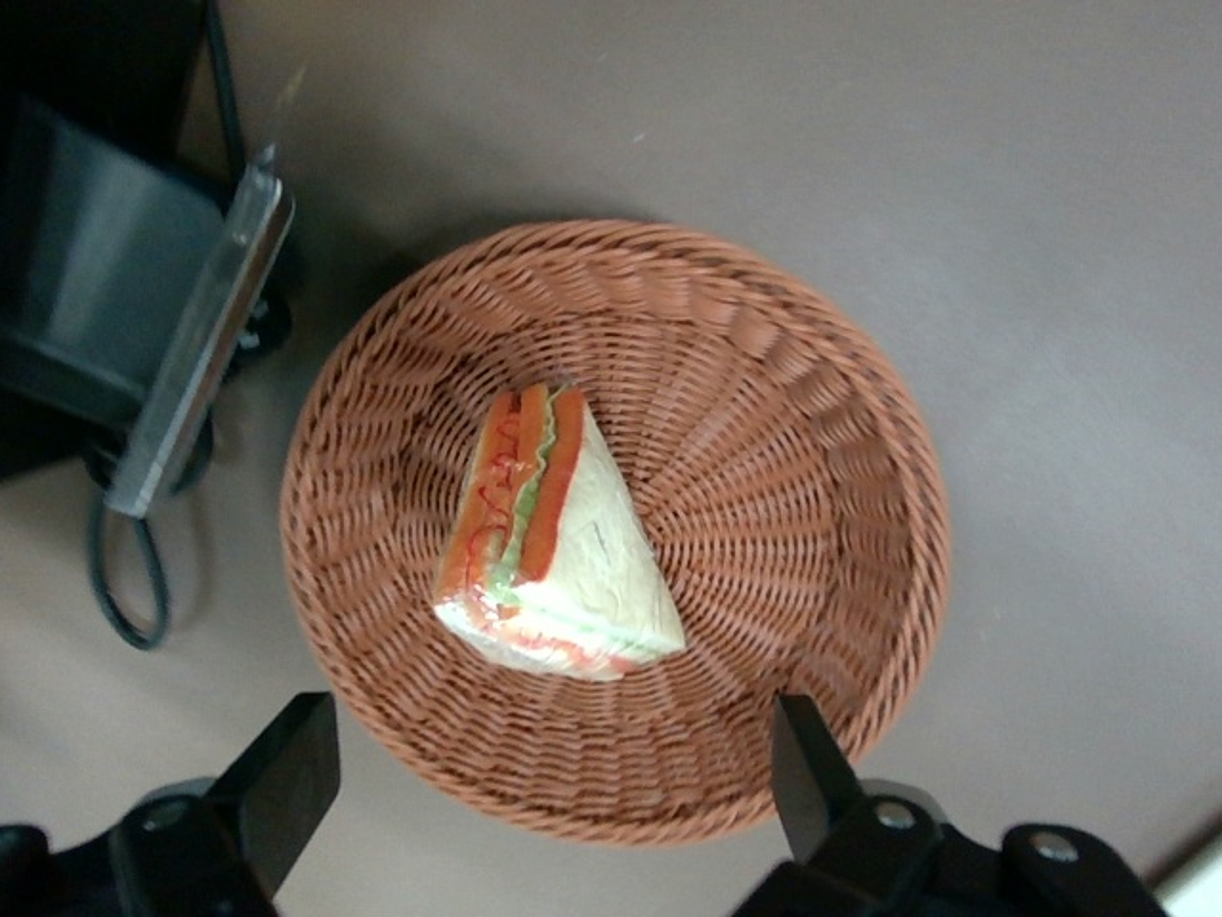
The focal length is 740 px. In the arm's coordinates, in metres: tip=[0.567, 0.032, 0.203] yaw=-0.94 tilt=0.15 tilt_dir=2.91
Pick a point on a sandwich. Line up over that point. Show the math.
Sandwich: pixel (554, 545)
Spot straight below the gripper: (626, 496)
Error right in the image ≈ -0.019 m
Error up in the image ≈ 0.001 m
Image right, in the arm's axes = (cos(yaw), sin(yaw)) = (cos(-0.94), sin(-0.94)) = (0.590, -0.808)
Image up, in the arm's axes = (-sin(yaw), cos(yaw)) = (0.808, 0.590)
Move = error right · image right + error up · image up = -0.019 · (0.590, -0.808) + 0.001 · (0.808, 0.590) = (-0.010, 0.016) m
New position = tip + move = (0.567, 0.032) + (-0.010, 0.016) = (0.557, 0.048) m
Distance to move = √((-0.010)² + 0.016²) = 0.019 m
Lined up to begin with (within 0.02 m)? 0.019 < 0.02, so yes
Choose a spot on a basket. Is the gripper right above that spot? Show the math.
Basket: pixel (802, 480)
Spot straight below the gripper: (626, 496)
Error right in the image ≈ 0.078 m
Error up in the image ≈ -0.003 m
Image right, in the arm's axes = (cos(yaw), sin(yaw)) = (cos(-0.94), sin(-0.94)) = (0.590, -0.808)
Image up, in the arm's axes = (-sin(yaw), cos(yaw)) = (0.808, 0.590)
Move = error right · image right + error up · image up = 0.078 · (0.590, -0.808) + (-0.003) · (0.808, 0.590) = (0.044, -0.065) m
New position = tip + move = (0.567, 0.032) + (0.044, -0.065) = (0.611, -0.033) m
Distance to move = √(0.044² + (-0.065)²) = 0.078 m
Lined up (within 0.02 m)? 0.078 ≥ 0.02, so no
